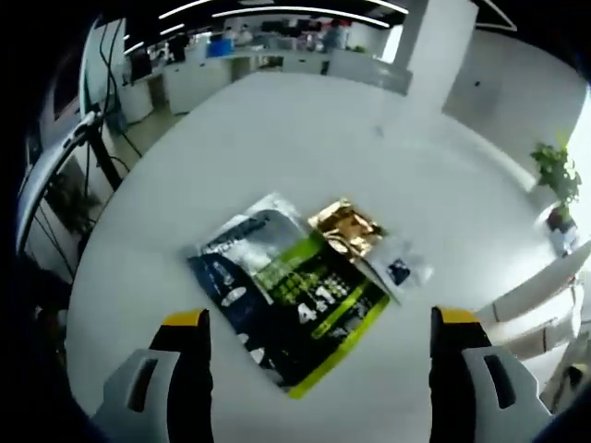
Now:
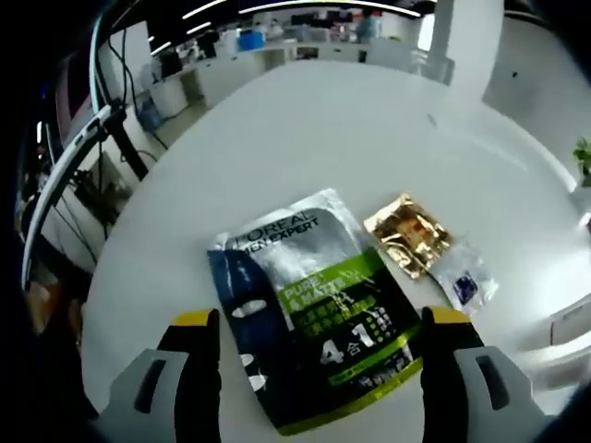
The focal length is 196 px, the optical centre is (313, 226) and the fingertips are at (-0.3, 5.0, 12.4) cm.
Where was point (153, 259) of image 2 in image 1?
[137, 264]
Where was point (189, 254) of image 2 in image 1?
[170, 257]
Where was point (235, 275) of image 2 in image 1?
[215, 274]
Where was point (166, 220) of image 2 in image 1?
[145, 225]
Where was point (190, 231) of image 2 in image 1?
[168, 236]
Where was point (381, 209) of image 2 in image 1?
[323, 209]
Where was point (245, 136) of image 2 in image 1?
[212, 148]
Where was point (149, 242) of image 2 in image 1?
[131, 247]
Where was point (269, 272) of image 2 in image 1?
[242, 264]
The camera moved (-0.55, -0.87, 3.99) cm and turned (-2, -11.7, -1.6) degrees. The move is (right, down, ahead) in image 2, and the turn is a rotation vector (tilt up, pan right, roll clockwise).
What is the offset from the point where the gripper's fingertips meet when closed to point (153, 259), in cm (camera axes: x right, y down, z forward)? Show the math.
Match in image 1: (137, 264)
Lens distortion: too large to triangulate
Depth by eye ≈ 13.8 cm
Right of the camera ≈ -15.2 cm
Down from the camera ≈ 3.1 cm
From the fingertips = (right, down, depth) − fingertips = (-15.2, 3.1, 13.8) − (-0.3, 5.0, 12.4) = (-14.9, -1.9, 1.4) cm
Between the fingers? no
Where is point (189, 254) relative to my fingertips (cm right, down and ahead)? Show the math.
Match in image 1: (170, 257)
Lens distortion: too large to triangulate
Depth by eye ≈ 14.2 cm
Right of the camera ≈ -10.6 cm
Down from the camera ≈ 2.3 cm
From the fingertips = (right, down, depth) − fingertips = (-10.6, 2.3, 14.2) − (-0.3, 5.0, 12.4) = (-10.3, -2.7, 1.8) cm
Between the fingers? no
